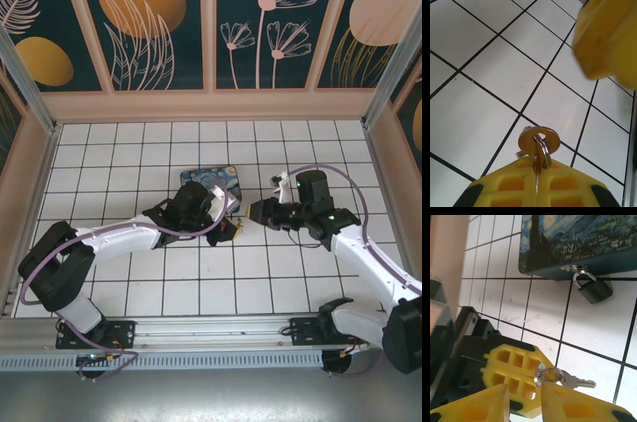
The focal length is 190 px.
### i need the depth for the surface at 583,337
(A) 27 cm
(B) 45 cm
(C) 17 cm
A

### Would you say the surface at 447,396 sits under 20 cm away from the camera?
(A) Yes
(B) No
A

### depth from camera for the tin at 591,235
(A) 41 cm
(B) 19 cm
B

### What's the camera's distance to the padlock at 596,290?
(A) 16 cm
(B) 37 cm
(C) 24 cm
C

